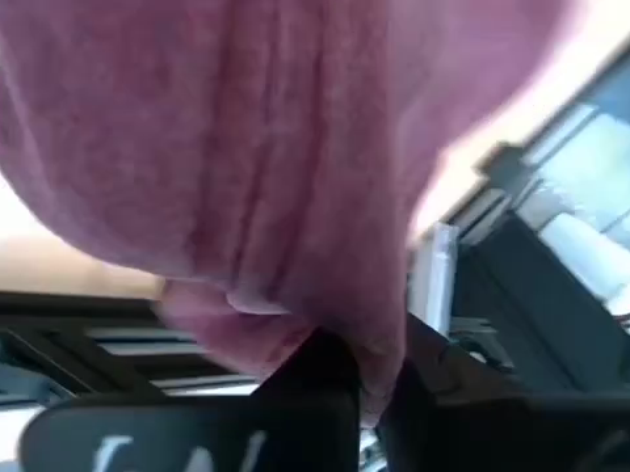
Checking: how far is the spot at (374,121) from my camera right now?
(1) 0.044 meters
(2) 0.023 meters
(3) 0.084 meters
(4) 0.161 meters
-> (3) 0.084 meters
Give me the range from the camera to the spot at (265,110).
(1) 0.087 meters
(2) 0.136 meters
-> (1) 0.087 meters
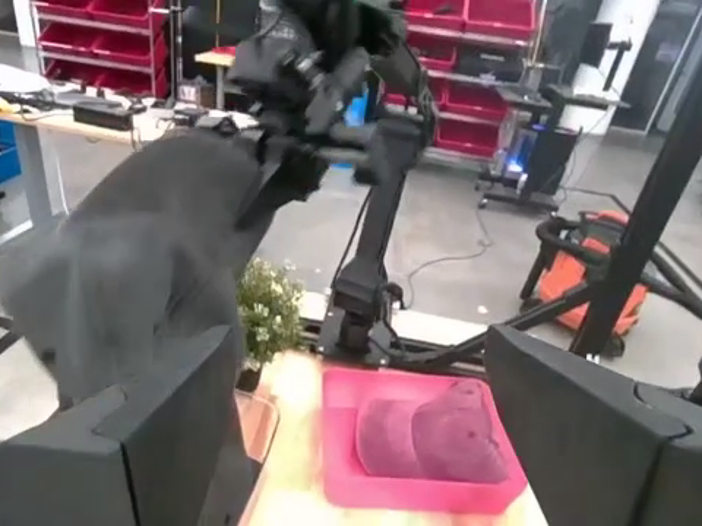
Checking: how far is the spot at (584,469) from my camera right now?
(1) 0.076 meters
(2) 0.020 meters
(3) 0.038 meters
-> (1) 0.076 meters
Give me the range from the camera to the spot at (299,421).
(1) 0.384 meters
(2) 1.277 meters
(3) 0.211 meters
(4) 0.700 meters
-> (4) 0.700 meters
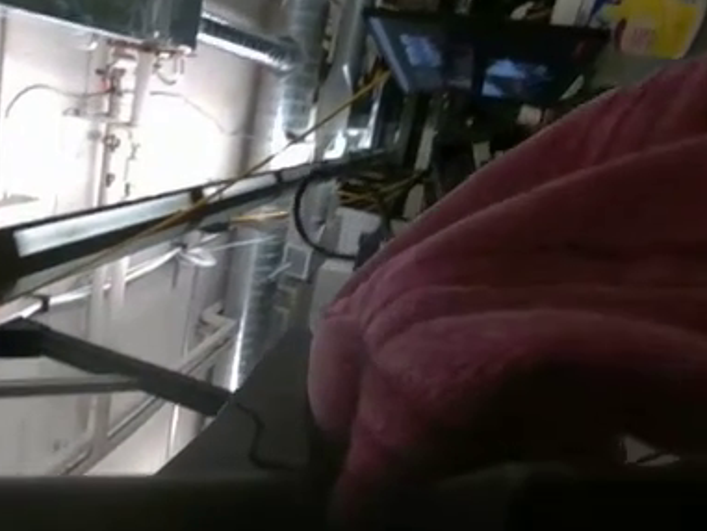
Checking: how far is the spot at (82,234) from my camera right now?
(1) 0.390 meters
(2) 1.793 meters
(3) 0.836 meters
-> (2) 1.793 meters
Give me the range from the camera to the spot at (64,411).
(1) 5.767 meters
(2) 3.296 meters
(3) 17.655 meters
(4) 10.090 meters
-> (2) 3.296 meters
